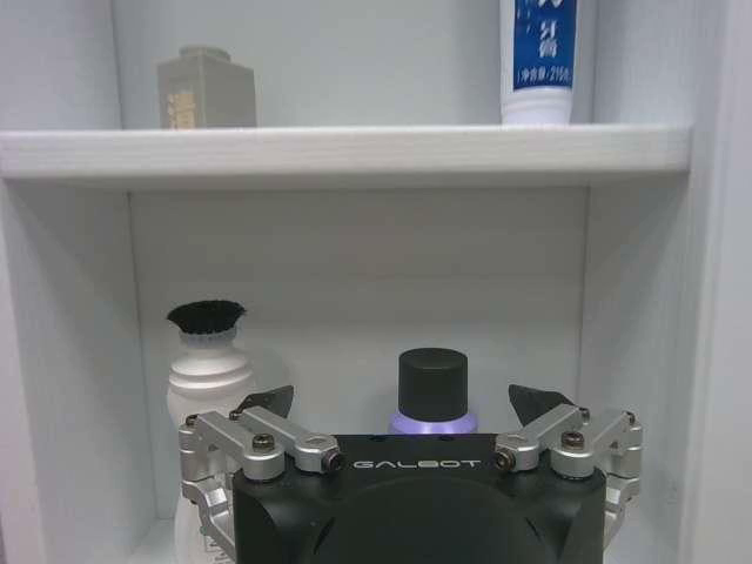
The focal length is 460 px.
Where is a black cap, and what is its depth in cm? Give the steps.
Location: (434, 391)
Edge pixels: (398, 384), (467, 384)
Size in the image = 467 − 398 = 69 px
True size ≈ 3.2 cm
Depth = focal length × true size / size in the image = 460 × 3.2 / 69 = 21.3 cm
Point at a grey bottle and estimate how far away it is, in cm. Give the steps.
Location: (208, 88)
Edge pixels: (157, 89), (254, 85)
Size in the image = √((254 − 157)² + (89 − 85)²) = 97 px
True size ≈ 4.5 cm
Depth = focal length × true size / size in the image = 460 × 4.5 / 97 = 21.3 cm
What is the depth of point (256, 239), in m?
0.271
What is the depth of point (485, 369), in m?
0.280
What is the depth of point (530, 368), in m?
0.279
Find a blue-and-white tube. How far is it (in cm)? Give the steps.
Location: (541, 60)
Edge pixels: (502, 62), (575, 62)
Size in the image = 575 − 502 = 73 px
True size ≈ 3.3 cm
Depth = focal length × true size / size in the image = 460 × 3.3 / 73 = 20.8 cm
